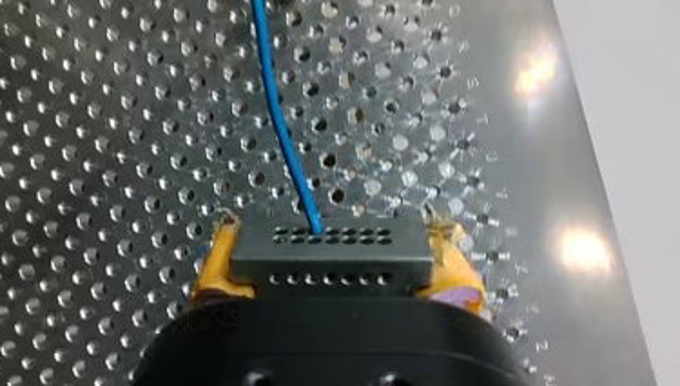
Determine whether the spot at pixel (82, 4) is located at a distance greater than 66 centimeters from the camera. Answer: No.
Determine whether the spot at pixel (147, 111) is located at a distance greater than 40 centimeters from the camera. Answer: No.
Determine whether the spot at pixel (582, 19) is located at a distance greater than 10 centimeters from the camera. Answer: Yes.
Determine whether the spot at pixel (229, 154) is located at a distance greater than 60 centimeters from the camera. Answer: No.
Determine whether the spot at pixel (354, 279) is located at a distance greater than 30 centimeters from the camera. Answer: No.
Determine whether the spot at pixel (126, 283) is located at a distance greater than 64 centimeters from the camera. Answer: No.
